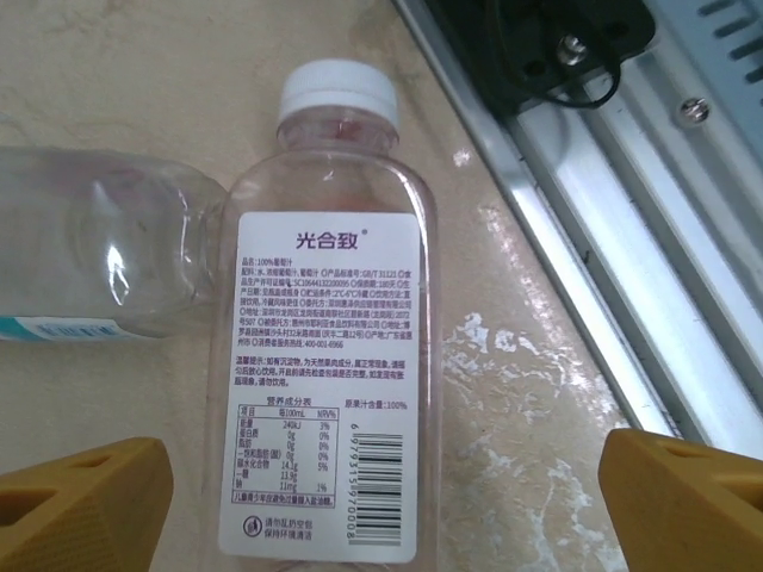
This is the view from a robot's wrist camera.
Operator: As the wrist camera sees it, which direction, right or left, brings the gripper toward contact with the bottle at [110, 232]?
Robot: Left
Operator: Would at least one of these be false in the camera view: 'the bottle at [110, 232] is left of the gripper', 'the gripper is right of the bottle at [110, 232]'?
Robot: No
